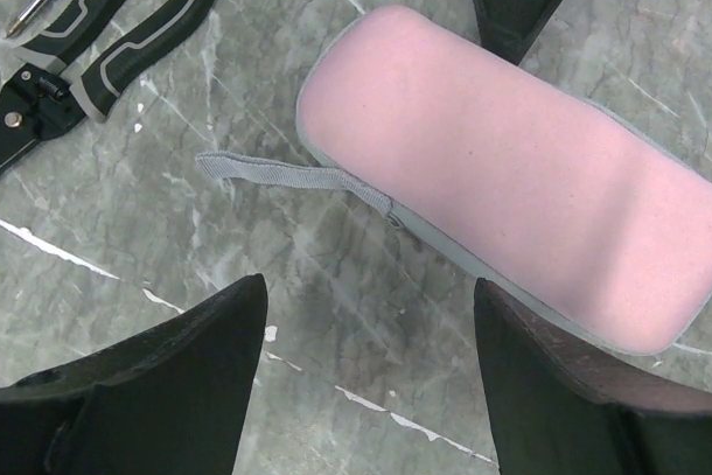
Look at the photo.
Lining my fingers up with the grey strap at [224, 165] takes a sideways move of 7 cm left.
The side offset from the fingertips to the pliers works out to 16 cm left.
In the gripper's forward direction, the gap from the tips to the grey strap measures 9 cm.
The distance from the camera to the pliers is 24 cm.
